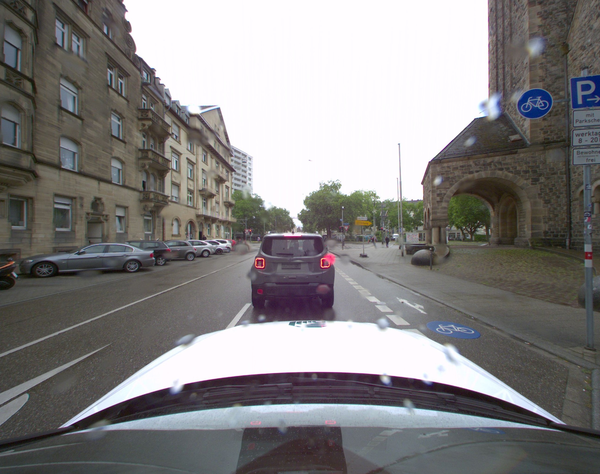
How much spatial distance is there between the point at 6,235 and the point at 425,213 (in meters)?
28.0

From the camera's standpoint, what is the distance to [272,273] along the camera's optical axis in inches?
175

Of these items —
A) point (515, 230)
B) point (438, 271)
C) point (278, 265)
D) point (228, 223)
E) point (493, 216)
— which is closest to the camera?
point (278, 265)

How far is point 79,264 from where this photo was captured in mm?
9632

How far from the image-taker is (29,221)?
470 inches

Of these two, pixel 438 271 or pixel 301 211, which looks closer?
pixel 438 271

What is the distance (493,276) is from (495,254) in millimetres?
6073

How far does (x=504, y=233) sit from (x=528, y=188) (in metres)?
5.62

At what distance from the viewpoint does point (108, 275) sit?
1000 centimetres

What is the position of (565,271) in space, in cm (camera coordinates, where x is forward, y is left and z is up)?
(768, -892, -121)

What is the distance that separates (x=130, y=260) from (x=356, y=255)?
46.9ft

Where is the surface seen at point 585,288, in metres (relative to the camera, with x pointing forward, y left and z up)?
(4.56, -5.71, -1.06)

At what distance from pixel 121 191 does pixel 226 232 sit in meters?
25.6

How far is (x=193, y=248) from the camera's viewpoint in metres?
17.0

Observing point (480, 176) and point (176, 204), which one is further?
point (176, 204)

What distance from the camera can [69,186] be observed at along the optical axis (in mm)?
13868

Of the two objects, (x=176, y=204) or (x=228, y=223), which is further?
(x=228, y=223)

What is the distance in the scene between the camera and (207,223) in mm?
34178

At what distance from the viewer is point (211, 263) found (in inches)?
603

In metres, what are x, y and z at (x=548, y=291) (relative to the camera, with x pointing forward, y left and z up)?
(5.82, -6.33, -1.42)

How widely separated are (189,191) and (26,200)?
58.8 feet

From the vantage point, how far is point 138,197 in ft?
64.6

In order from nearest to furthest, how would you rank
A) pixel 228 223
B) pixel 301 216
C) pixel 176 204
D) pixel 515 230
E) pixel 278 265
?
pixel 278 265
pixel 515 230
pixel 176 204
pixel 228 223
pixel 301 216
